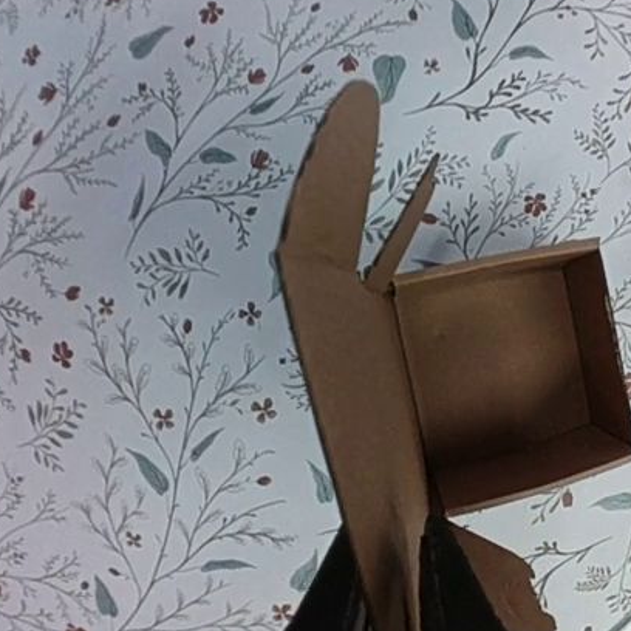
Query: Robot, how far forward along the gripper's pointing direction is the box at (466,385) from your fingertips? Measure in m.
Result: 0.169 m
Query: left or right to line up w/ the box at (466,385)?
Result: right
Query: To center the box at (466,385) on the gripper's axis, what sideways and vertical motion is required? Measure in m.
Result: 0.039 m to the right, then 0.093 m down
